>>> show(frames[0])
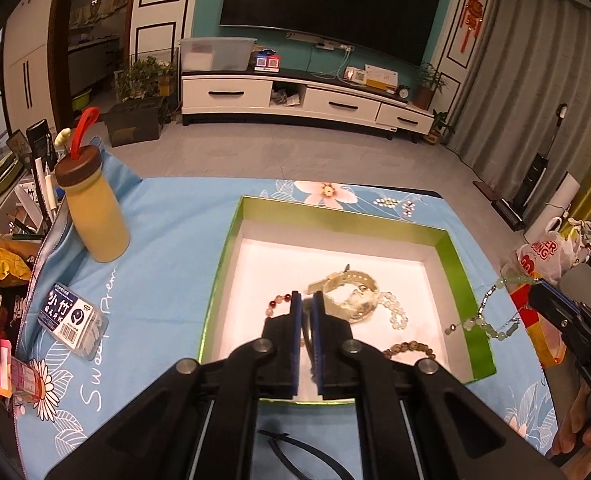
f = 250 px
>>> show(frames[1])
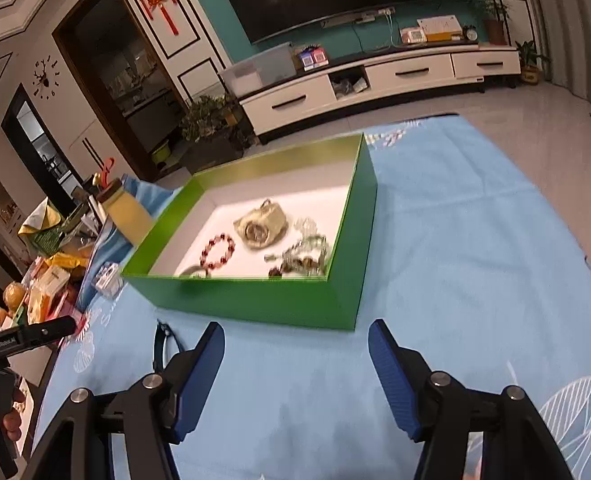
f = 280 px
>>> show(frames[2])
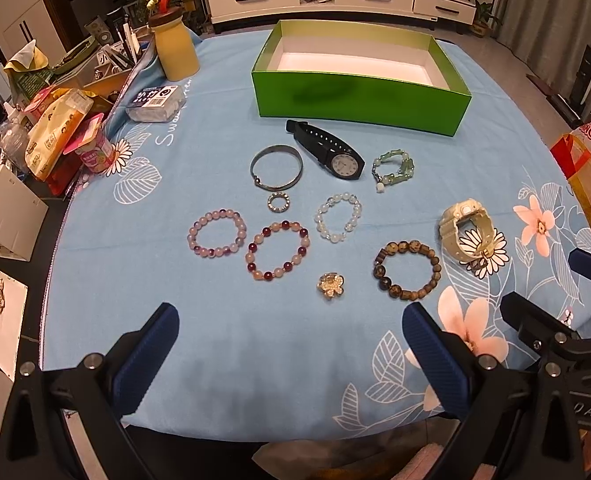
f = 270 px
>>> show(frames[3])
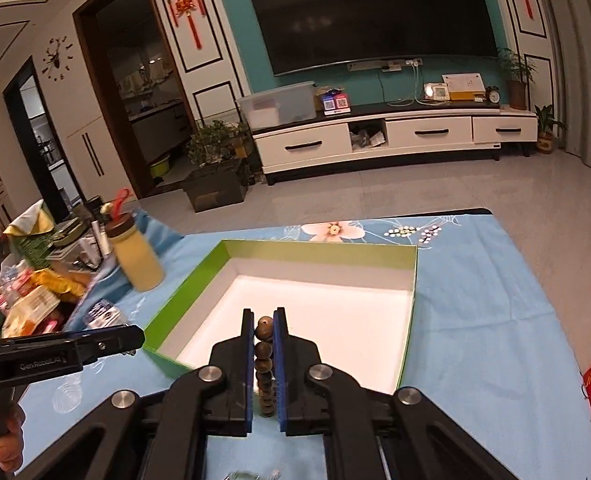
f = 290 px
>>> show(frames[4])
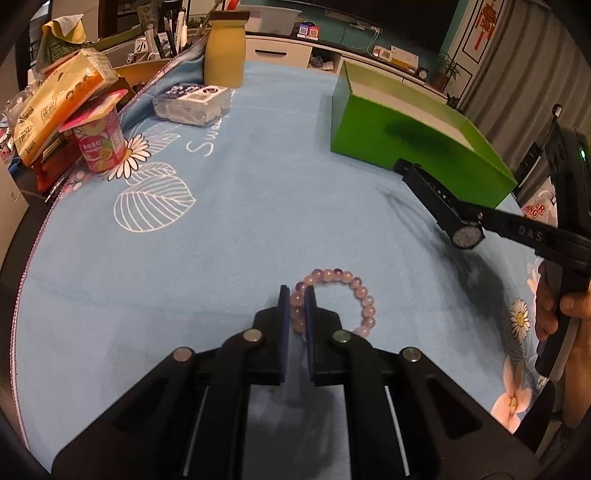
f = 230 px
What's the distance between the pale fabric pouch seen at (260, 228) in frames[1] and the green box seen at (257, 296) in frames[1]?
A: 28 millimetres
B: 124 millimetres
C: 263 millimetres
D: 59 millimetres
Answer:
B
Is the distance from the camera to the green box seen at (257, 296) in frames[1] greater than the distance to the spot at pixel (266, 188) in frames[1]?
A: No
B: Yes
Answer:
A
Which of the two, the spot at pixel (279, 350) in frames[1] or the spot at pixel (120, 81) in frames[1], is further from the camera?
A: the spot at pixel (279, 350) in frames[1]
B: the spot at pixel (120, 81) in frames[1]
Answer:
B
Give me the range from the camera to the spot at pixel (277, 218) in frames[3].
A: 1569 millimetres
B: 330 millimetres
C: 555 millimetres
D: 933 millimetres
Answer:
A
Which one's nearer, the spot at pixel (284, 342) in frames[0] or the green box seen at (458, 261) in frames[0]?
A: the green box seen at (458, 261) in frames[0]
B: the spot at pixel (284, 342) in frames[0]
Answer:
B
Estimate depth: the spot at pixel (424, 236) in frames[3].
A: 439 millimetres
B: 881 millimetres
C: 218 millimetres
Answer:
A
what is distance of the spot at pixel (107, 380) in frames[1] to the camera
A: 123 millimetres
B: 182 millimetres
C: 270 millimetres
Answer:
C
